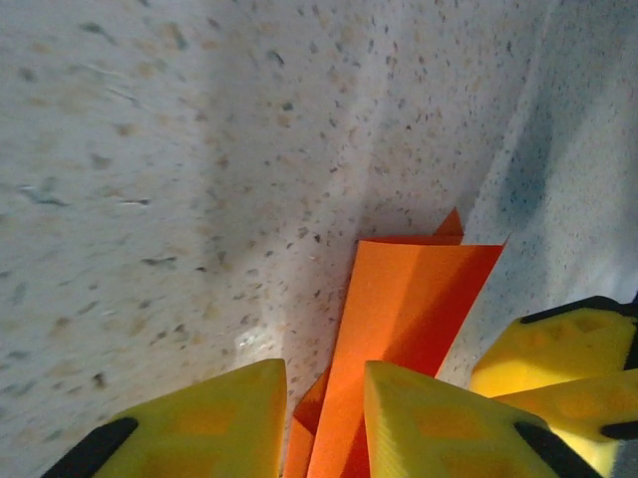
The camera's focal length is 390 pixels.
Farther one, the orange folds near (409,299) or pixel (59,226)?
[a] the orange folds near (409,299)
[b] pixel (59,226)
[a]
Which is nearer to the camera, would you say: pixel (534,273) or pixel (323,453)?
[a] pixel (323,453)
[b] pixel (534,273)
[a]
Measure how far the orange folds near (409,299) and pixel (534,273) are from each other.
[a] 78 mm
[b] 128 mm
[b]
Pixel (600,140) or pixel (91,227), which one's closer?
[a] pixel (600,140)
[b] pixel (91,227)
[b]
